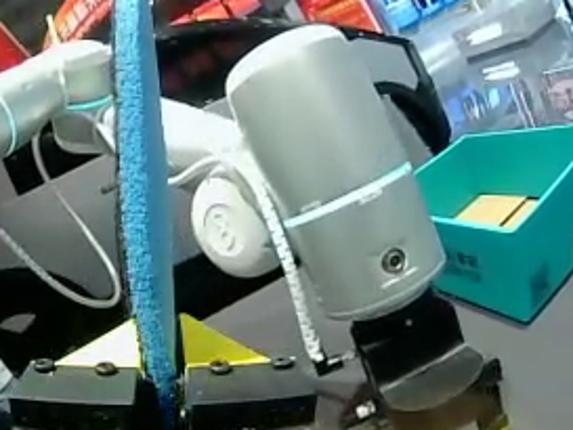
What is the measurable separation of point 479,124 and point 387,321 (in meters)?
5.746

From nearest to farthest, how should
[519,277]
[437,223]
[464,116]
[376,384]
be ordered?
[376,384] < [519,277] < [437,223] < [464,116]

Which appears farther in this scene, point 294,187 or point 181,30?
point 181,30

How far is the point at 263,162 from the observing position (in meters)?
0.281

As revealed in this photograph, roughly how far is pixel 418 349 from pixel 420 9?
25.332 ft

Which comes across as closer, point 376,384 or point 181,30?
point 376,384

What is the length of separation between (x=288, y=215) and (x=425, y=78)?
10.528ft

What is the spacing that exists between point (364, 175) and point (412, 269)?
6.6cm

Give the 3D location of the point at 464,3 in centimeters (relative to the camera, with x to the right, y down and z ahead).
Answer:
(332.1, -340.6, 668.4)

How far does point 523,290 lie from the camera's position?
0.514 metres

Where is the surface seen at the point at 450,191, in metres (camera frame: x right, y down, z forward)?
(0.347, -0.038, 0.891)

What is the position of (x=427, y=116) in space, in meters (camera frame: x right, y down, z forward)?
(1.064, -0.677, 3.126)

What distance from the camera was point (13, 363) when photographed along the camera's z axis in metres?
2.230

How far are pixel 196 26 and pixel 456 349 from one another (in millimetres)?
2683

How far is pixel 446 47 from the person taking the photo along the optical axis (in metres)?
6.193

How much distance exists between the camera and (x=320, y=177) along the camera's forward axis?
0.871ft

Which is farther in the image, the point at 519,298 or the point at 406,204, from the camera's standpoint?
the point at 519,298

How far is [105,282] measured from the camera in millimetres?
2474

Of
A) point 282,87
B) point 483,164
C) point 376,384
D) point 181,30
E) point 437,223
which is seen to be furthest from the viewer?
point 181,30

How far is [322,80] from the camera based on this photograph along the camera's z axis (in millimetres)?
260

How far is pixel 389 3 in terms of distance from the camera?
6785 mm

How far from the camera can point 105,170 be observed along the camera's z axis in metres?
2.414

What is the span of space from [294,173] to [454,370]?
6.46 inches
